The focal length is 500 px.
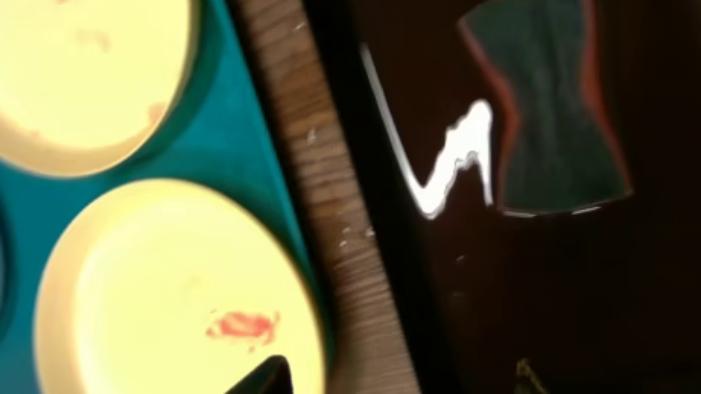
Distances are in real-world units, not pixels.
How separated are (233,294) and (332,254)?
5.9 centimetres

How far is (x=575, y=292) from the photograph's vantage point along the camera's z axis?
216mm

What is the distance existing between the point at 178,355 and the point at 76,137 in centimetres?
13.7

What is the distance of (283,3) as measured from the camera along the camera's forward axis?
0.252m

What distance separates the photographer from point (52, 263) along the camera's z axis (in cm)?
29.9

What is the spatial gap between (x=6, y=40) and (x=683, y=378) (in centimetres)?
39.7

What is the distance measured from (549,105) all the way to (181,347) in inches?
9.31

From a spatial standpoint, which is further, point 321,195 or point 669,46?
point 321,195

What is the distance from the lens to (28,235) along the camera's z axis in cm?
33.3

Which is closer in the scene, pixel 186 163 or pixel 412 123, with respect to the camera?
pixel 412 123

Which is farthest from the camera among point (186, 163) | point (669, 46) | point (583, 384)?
point (186, 163)

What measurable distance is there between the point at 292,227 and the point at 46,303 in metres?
0.162

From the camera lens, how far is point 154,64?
273 millimetres

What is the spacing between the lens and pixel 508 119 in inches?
8.54

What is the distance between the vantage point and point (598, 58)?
201 mm

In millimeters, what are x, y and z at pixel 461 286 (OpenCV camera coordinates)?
(54, 43, 235)

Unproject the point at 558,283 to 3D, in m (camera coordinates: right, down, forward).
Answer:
(0.096, 0.040, 0.218)

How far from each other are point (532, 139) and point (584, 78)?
3.3 cm

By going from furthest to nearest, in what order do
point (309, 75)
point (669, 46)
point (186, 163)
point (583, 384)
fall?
point (186, 163) → point (309, 75) → point (583, 384) → point (669, 46)

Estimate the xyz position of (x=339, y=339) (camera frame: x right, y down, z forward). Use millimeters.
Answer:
(-5, 77, 266)

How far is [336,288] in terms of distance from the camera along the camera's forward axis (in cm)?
26.2

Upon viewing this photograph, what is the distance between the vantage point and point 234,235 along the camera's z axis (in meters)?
0.266

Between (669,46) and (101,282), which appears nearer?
(669,46)
